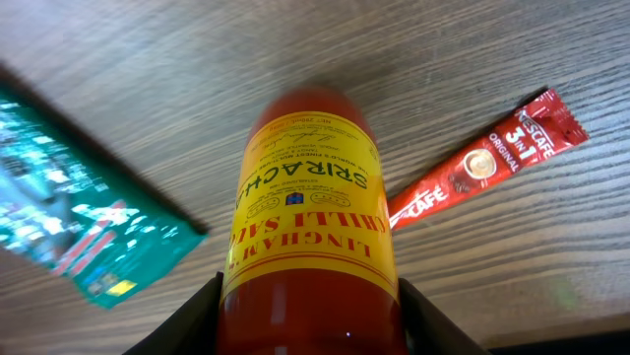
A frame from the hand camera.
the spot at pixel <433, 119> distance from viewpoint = 18.8 centimeters
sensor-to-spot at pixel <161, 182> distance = 23.3 centimeters
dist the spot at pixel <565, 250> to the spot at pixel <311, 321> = 23.8 centimeters
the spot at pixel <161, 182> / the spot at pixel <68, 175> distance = 5.9 centimeters
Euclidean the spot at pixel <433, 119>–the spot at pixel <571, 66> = 7.2 centimeters
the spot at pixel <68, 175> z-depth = 21.5 centimeters
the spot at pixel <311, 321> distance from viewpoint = 6.9 centimeters
